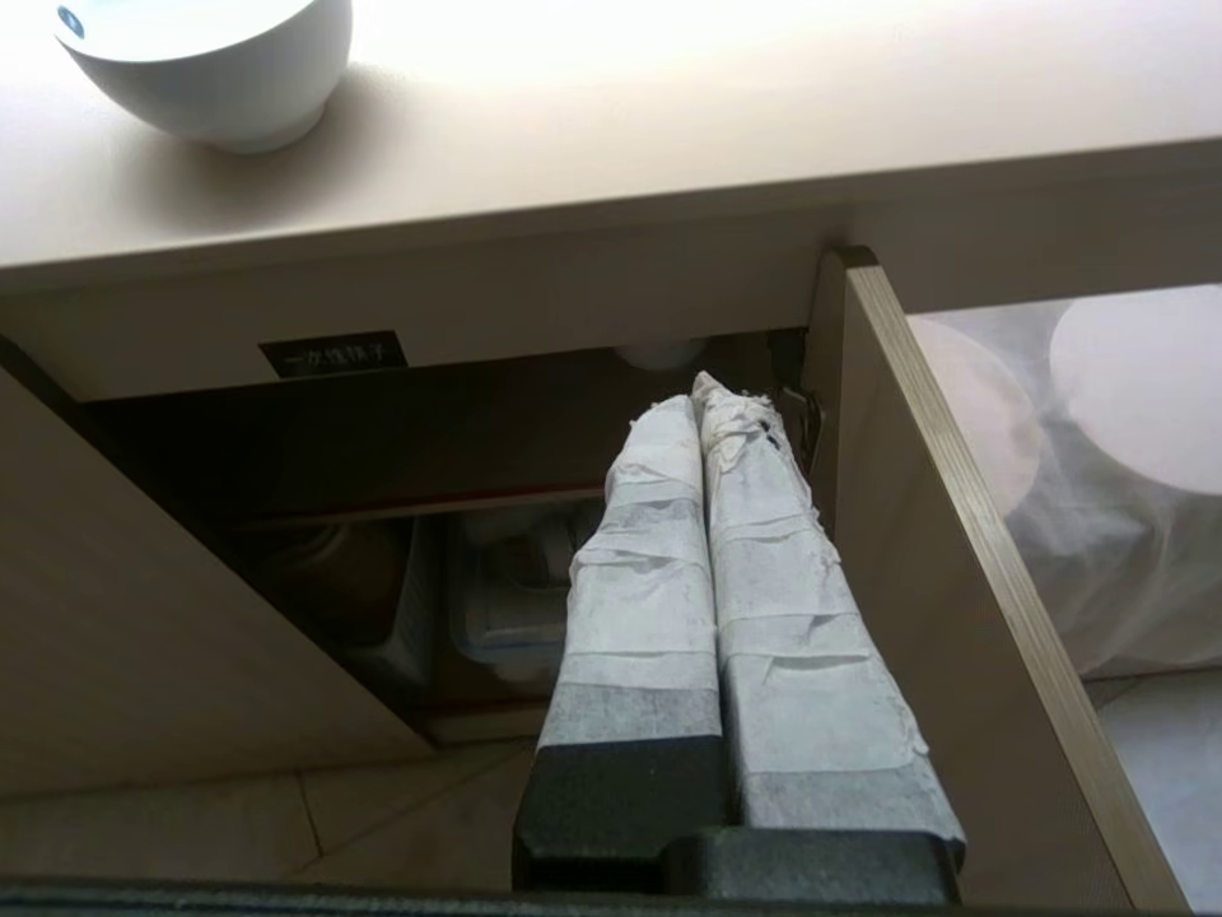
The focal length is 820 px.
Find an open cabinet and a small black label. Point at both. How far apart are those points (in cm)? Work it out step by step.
Open cabinet: pixel (349, 473), depth ~ 73.8 cm
Small black label: pixel (335, 354), depth ~ 39.0 cm
Gap across the image ~ 13.1 cm
Depth gap = 73.8 - 39.0 = 34.8 cm
Straight-line distance = sqrt(gap across the image**2 + depth gap**2) = sqrt(13.1**2 + 34.8**2) = 37.2 cm
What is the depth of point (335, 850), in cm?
102.3
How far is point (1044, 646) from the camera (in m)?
0.27
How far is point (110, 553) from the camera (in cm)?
50.5
